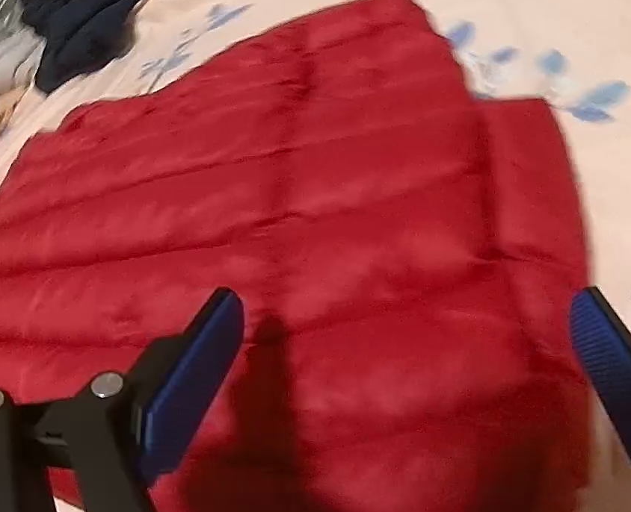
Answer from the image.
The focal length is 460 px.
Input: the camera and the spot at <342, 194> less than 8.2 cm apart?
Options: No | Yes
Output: No
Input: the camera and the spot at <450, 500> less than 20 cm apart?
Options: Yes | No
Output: Yes
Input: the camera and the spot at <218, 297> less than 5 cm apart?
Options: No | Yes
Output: No
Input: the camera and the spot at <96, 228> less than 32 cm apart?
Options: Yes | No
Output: Yes
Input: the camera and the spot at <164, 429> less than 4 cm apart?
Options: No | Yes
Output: No
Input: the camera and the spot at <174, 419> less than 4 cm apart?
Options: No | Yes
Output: No
